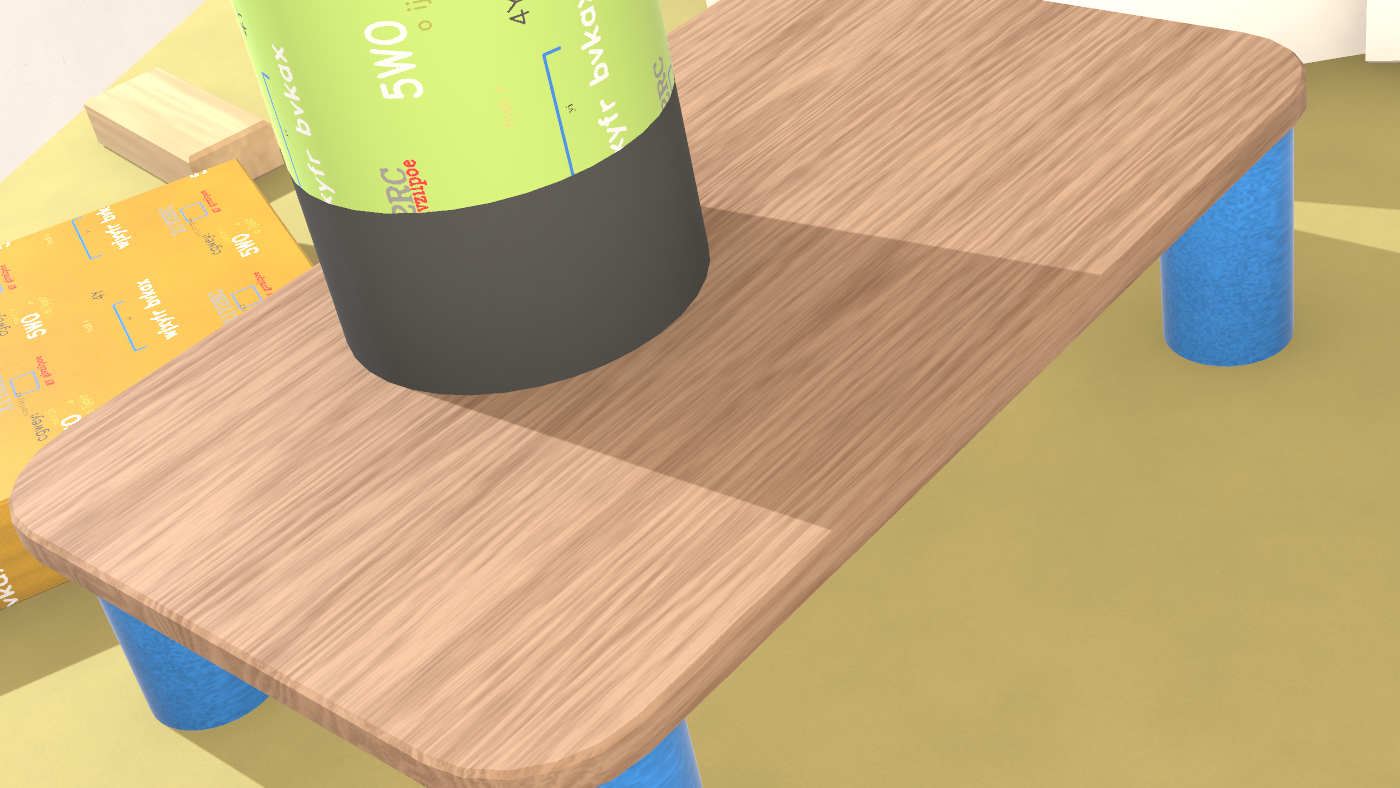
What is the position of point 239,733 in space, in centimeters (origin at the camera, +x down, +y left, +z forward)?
(6.9, 9.4, 39.0)

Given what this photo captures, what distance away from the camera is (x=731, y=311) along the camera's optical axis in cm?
37.0

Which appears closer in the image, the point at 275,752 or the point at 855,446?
the point at 855,446

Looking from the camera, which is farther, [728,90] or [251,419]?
[728,90]

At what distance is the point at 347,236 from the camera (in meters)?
0.35

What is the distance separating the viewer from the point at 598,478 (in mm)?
333

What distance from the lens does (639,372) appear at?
358 millimetres

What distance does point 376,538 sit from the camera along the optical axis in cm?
33.0

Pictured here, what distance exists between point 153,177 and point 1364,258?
1.213 ft

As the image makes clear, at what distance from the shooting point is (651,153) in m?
0.35

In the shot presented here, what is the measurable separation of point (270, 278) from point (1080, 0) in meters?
0.23

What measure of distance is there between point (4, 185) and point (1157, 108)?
15.50 inches

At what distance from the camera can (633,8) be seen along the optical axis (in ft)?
1.12

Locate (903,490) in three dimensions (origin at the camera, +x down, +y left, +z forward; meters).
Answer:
(0.016, -0.034, 0.322)

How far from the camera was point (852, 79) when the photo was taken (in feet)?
1.45

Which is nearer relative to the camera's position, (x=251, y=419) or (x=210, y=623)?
(x=210, y=623)

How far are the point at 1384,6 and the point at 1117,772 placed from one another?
0.889 feet
